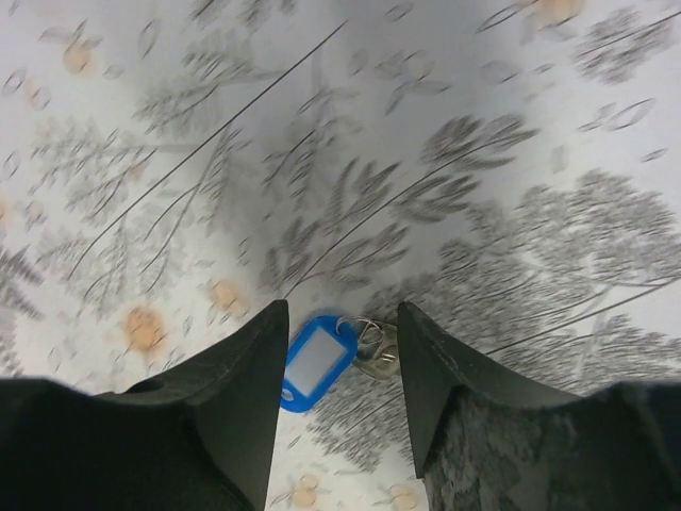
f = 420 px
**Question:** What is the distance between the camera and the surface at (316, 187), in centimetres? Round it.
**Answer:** 14 centimetres

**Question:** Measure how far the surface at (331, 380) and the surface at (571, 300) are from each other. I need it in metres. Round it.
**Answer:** 0.09 metres

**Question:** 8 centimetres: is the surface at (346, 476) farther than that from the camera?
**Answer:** Yes

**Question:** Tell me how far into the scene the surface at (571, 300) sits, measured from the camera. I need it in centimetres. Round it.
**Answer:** 14 centimetres

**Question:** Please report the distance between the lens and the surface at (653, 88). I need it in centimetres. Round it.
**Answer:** 11 centimetres

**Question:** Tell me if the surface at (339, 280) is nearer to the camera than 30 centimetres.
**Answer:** Yes

